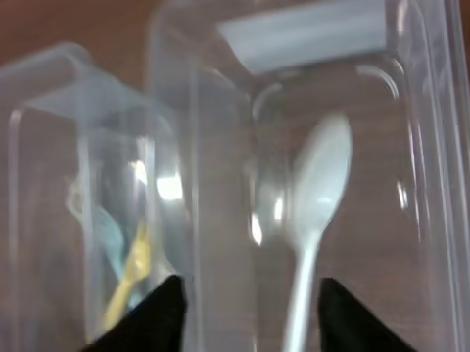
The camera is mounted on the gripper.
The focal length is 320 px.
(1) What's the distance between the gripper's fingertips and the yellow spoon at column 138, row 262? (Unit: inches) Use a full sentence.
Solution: The distance separating the yellow spoon at column 138, row 262 from the fingertips is 8.3 inches.
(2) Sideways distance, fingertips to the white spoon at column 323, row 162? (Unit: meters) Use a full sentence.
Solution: In the left-right direction, the white spoon at column 323, row 162 is displaced from the claw by 0.049 meters right.
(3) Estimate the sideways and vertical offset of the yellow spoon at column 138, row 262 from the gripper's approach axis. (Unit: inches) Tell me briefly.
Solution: Move the gripper 3.9 inches left and 4.5 inches down.
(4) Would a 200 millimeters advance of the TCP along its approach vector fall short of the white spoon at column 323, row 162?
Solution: no
